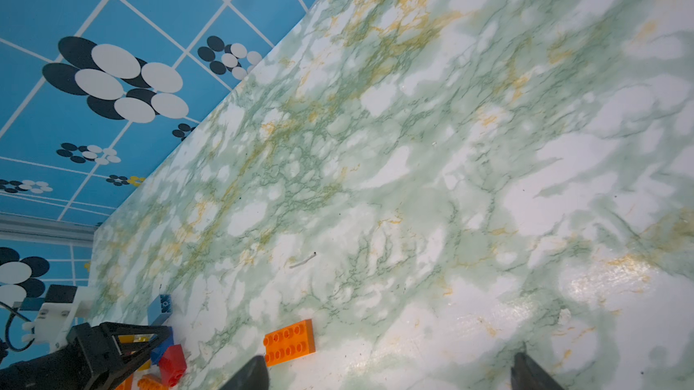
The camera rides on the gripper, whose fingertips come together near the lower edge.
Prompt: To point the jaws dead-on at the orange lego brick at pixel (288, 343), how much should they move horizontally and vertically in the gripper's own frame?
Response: Go 103 mm to the left and 153 mm down.

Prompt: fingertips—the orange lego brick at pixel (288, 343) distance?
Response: 230 mm from the fingertips.

